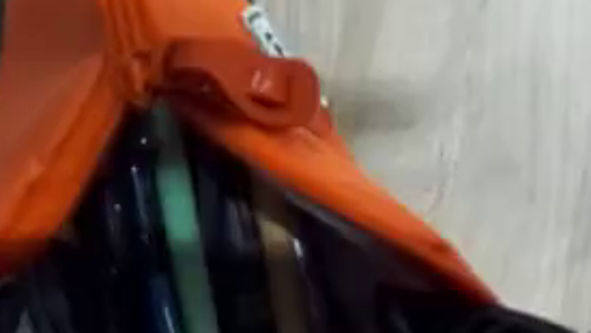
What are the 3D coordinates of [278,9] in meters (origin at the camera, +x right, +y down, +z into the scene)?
(-0.007, -0.054, 0.277)

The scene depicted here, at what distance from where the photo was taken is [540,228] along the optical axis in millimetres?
290

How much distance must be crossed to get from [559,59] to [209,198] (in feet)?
0.53

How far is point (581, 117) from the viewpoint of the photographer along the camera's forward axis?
29.5cm

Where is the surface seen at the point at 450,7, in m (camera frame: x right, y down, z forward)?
(0.052, -0.055, 0.289)

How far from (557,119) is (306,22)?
0.10 m

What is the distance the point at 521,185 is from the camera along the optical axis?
0.949ft

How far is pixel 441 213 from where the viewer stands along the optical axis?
0.929 feet

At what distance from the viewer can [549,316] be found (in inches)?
11.35

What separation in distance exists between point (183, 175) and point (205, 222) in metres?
0.01

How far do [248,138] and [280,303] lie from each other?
0.04 m

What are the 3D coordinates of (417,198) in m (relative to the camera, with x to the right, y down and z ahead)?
(0.042, 0.012, 0.282)

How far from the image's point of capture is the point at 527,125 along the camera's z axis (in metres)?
0.29

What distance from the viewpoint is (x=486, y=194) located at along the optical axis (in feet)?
0.94

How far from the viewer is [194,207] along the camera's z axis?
18.5cm

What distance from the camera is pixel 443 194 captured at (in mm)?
284
